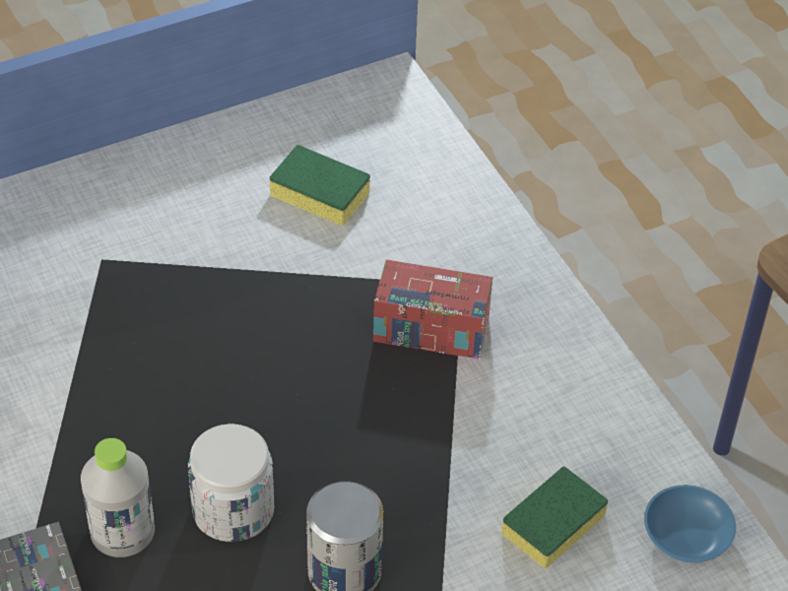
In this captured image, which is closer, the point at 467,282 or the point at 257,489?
the point at 257,489

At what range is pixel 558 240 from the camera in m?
3.293

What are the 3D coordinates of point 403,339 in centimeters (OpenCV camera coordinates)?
(1.0, 4.9, 204.1)

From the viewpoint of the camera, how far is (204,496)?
182.1 centimetres

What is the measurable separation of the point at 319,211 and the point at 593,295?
3.707 ft

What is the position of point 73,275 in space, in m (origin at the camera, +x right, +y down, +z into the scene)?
(-0.368, -0.023, 2.109)

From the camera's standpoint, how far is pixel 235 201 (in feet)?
7.196

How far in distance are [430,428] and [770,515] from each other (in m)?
1.108

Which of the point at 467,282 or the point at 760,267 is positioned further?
the point at 760,267

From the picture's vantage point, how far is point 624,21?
3698 mm

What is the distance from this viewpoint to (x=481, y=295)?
2.010 metres

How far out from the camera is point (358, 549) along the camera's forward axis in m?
1.760

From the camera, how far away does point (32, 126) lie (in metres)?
2.173

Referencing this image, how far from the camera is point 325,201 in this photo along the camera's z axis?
2.153 m

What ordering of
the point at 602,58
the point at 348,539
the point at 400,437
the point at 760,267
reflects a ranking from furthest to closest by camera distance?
the point at 602,58
the point at 760,267
the point at 400,437
the point at 348,539

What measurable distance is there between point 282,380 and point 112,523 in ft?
0.938

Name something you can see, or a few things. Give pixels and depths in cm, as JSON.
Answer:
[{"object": "box", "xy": [431, 308], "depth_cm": 199.6}, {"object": "bottle", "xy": [117, 499], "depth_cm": 178.8}]

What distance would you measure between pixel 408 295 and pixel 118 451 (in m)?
0.395
